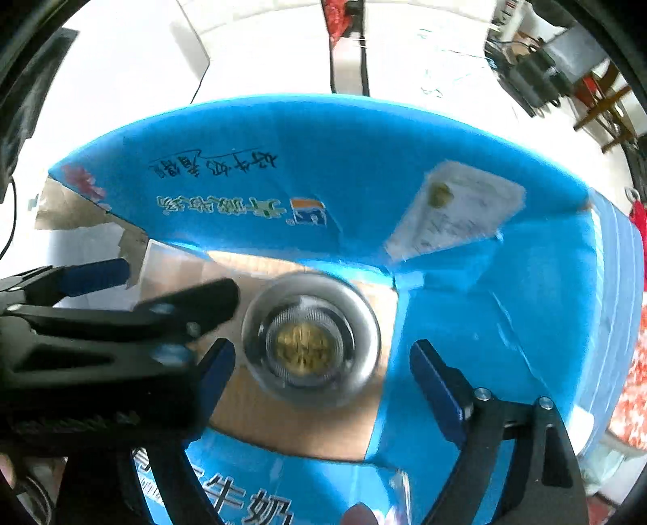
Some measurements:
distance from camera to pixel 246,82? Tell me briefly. Pixel 246,82 has a depth from the camera of 42.5 centimetres.
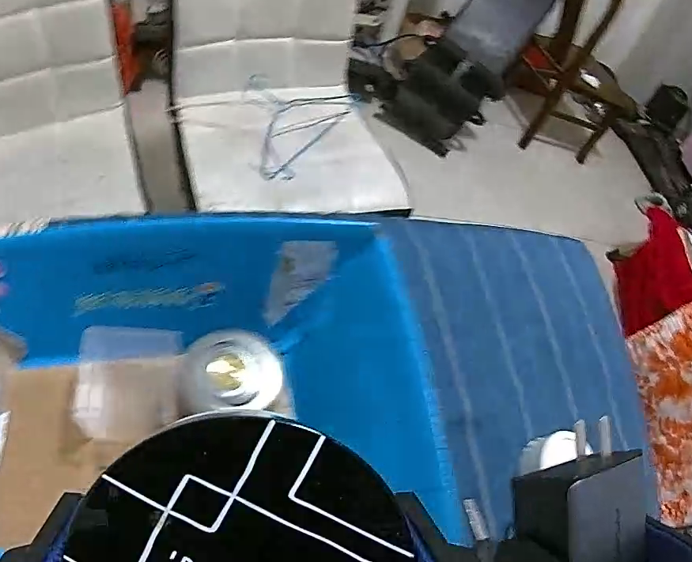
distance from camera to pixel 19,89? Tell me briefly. Pixel 19,89 has a depth from the camera of 74.3 centimetres.
